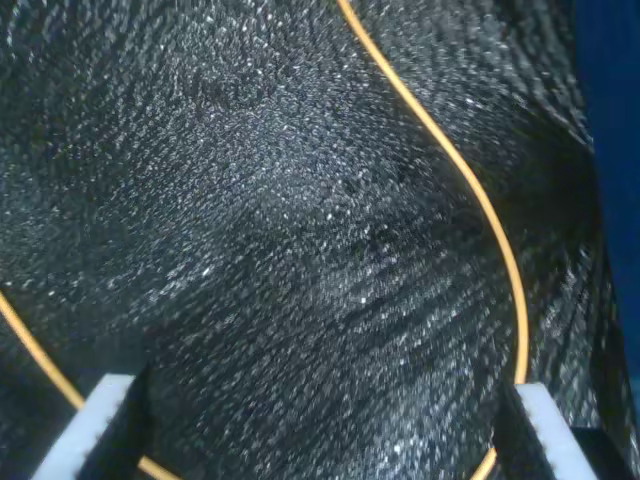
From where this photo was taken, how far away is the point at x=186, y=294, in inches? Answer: 16.0 in
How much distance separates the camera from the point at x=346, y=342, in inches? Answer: 16.0 in
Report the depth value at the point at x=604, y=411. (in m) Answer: 0.408 m
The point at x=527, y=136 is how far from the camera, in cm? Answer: 43.0 cm
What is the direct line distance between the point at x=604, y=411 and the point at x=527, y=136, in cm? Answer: 19.3 cm
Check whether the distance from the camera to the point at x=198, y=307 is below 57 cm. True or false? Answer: true
